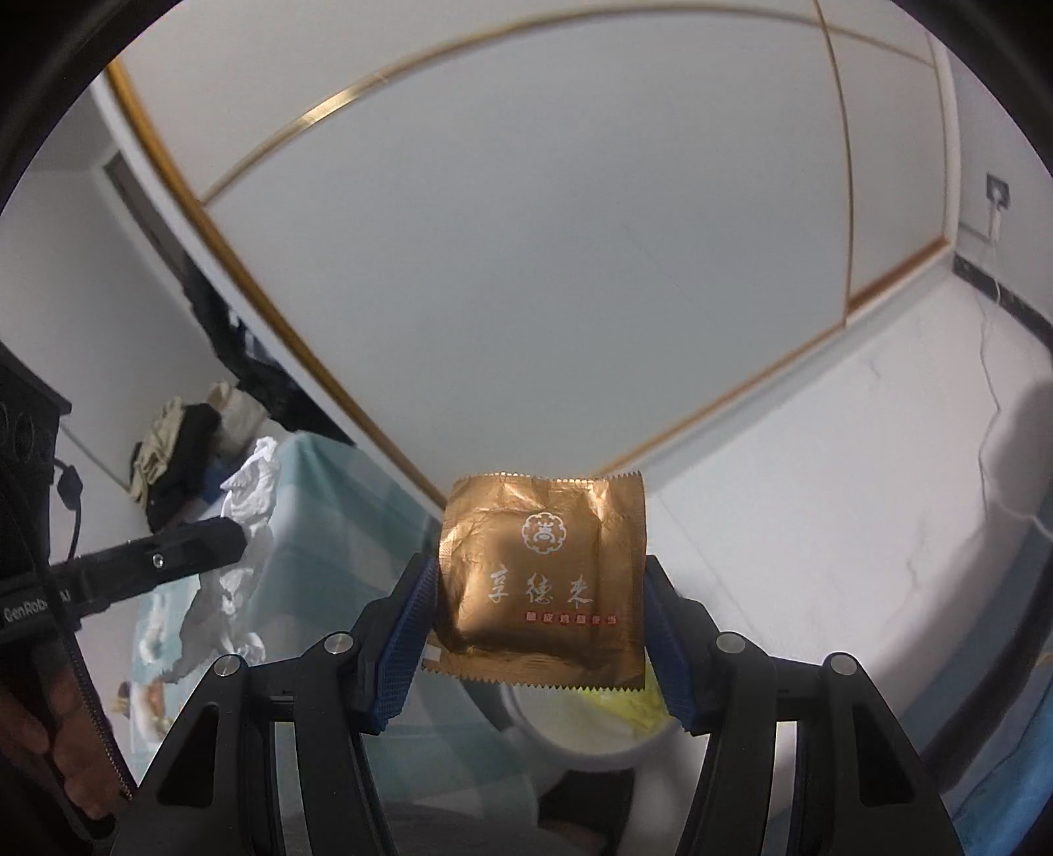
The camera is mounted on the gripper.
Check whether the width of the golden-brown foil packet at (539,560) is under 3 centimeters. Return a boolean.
False
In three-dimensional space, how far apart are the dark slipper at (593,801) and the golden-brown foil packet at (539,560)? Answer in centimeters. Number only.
48.4
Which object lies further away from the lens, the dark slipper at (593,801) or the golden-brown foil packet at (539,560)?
dark slipper
